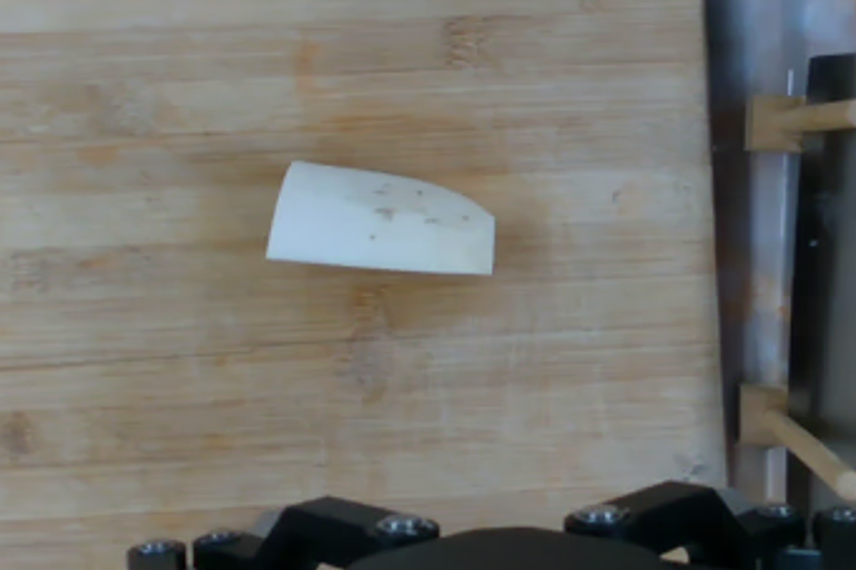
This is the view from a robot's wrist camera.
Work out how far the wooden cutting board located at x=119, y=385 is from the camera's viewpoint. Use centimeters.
42.8 centimeters
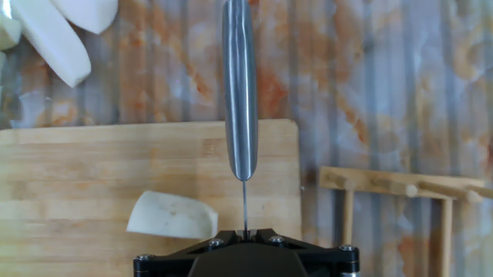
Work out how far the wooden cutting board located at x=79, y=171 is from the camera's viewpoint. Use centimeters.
37.4 centimeters
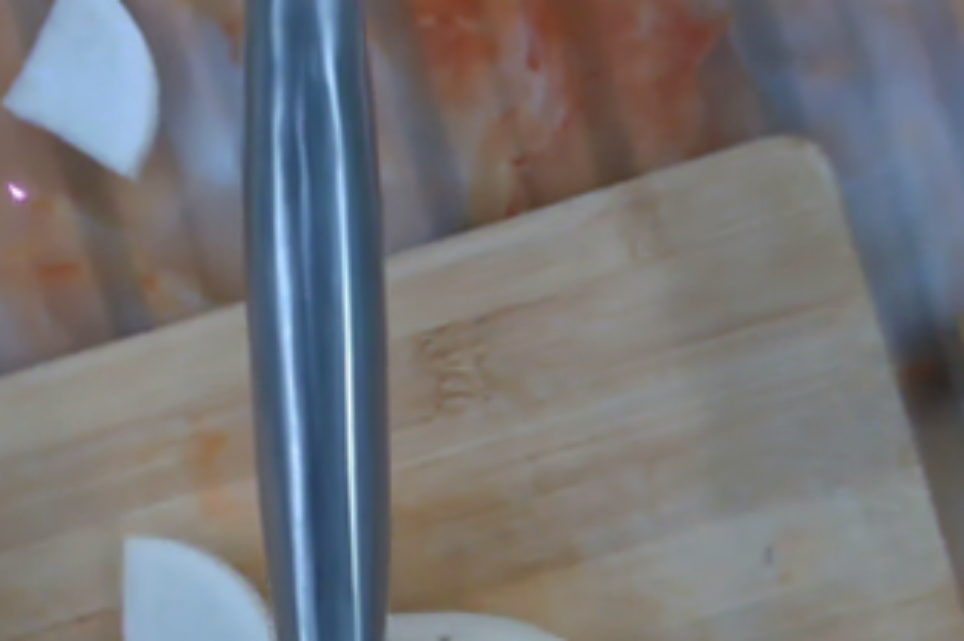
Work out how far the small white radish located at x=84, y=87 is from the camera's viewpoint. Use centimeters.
32.6 centimeters
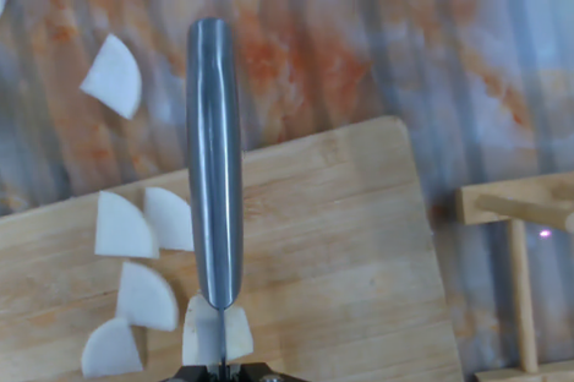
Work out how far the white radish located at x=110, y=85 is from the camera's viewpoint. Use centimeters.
32.7 centimeters
